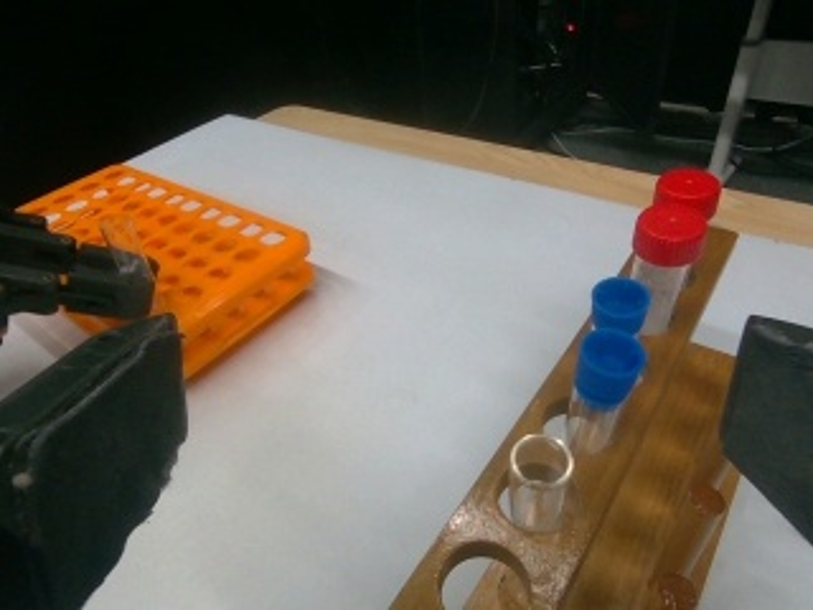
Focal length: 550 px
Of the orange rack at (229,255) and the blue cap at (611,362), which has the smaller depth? the blue cap
